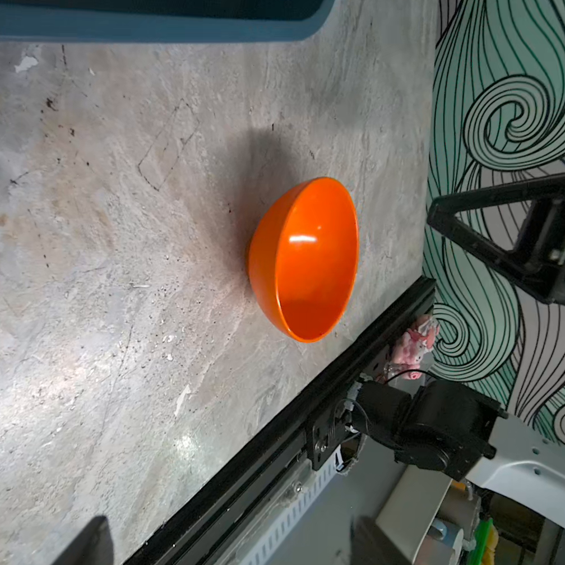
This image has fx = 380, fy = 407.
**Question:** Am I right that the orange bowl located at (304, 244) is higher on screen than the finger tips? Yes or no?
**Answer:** Yes.

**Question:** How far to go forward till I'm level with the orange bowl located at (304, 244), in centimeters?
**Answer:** 24.9 cm.

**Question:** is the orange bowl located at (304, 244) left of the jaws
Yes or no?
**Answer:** No.

